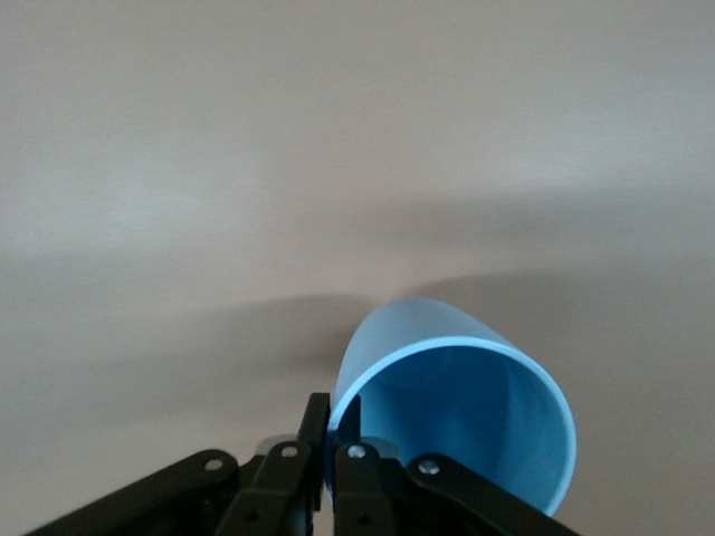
the small light-blue tumbler at <464, 407> camera distance (mm): 197
depth of point <680, 469> (mm): 305
point <180, 106> z-depth (mm): 251
real distance point <43, 295> to the small light-blue tumbler at <464, 407> (mm): 253
